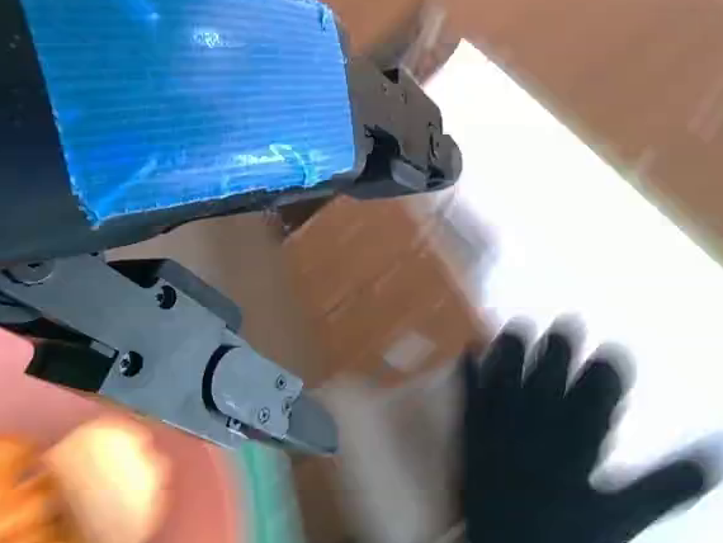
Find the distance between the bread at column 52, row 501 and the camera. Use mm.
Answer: 268
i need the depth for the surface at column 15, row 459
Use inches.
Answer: 10.4
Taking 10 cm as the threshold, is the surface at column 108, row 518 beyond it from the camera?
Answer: yep
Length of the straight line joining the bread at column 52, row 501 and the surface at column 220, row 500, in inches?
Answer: 3.5
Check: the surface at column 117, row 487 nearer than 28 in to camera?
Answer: yep
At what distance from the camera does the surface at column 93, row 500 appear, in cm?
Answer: 28.6
